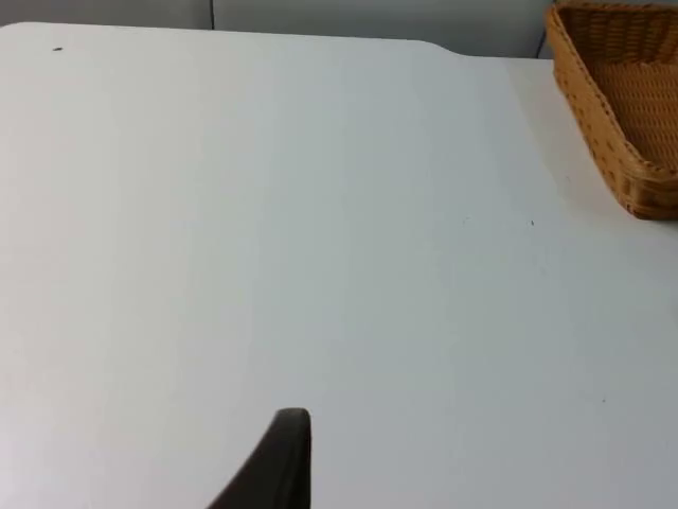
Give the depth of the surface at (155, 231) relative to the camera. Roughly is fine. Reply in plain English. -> The surface at (155, 231) sits 54 centimetres from the camera.
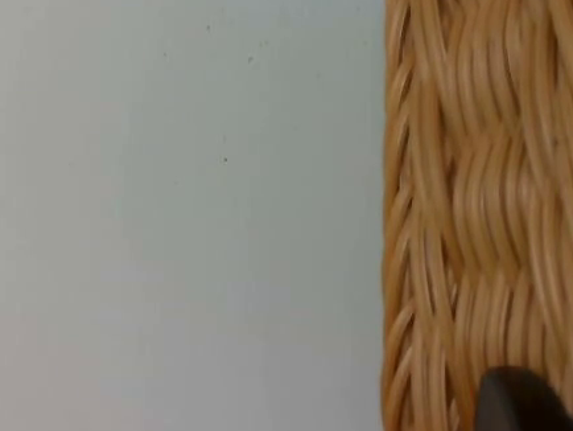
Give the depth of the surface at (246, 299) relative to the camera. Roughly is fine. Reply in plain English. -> The surface at (246, 299) sits 26 centimetres from the camera.
